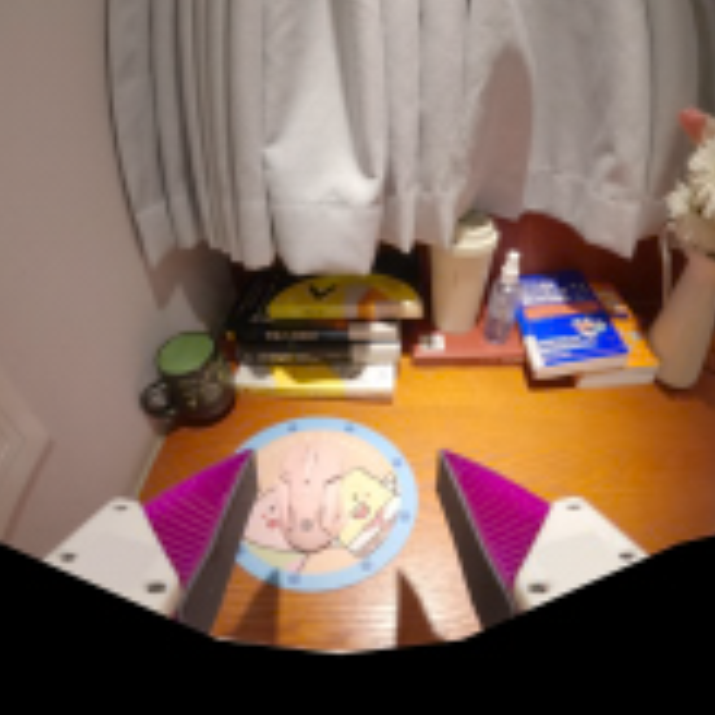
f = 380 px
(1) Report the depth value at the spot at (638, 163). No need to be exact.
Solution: Approximately 30 cm.
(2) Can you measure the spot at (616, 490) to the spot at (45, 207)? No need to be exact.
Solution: approx 65 cm
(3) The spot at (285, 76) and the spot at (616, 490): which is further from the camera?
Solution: The spot at (616, 490) is the farther one.
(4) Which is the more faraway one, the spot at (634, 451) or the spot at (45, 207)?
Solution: The spot at (634, 451) is farther.
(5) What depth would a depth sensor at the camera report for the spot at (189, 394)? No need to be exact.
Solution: 42 cm, roughly.
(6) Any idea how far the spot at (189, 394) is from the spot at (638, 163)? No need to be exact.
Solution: 59 cm or so.
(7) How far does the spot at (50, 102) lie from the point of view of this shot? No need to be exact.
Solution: Maybe 19 cm.
